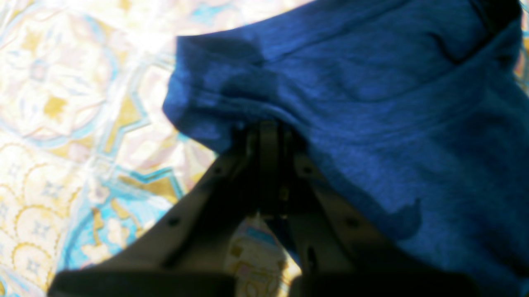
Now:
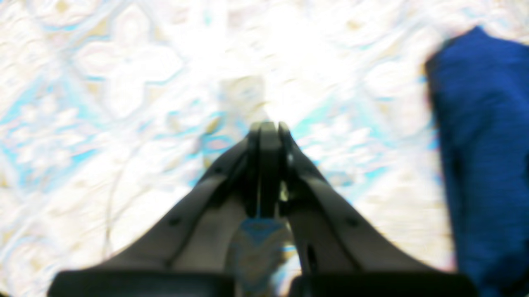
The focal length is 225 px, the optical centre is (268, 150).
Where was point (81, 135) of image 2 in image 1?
out of view
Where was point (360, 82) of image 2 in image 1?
[121, 164]
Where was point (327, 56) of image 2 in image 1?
[58, 153]
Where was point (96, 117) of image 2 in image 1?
out of view
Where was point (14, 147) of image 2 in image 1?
out of view
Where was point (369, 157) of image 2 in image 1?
hidden
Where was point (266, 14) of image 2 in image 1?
out of view
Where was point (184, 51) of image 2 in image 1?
out of view
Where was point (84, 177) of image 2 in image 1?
out of view
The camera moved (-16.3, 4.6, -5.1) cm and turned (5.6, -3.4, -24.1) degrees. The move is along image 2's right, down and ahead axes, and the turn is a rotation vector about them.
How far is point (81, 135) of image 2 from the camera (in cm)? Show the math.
Same point in image 1: out of view, so can't triangulate
Depth by eye ≈ 18.9 cm
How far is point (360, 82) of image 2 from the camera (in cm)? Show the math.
Same point in image 1: (121, 164)
Lens distortion: small
Without the rotation = (121, 164) rotated by (-5.6, 3.4, 24.1) degrees = (142, 128)
Disparity in x = 142 − 360 = -218 px
Pixels from centre = 142 − 268 = -126 px
Depth = (focal length × move right − pixels from centre × move ahead) ÷ disparity = (225 × (-16.3) − (-126) × (-5.1)) ÷ (-218) = (-3667.5 − 642.6) ÷ (-218) = -4310.1 ÷ (-218) = 19.8 cm
